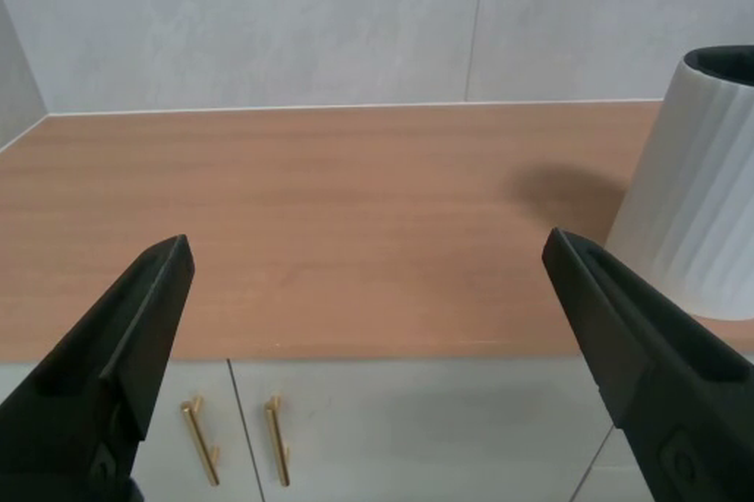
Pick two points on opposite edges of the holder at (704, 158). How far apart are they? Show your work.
Physical size ≈ 23.5 cm
Endpoints: (704, 49), (704, 316)
Apparent size = 316 - 49 = 267 px
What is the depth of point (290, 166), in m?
0.710
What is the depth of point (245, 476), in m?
0.612
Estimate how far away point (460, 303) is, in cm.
46.3
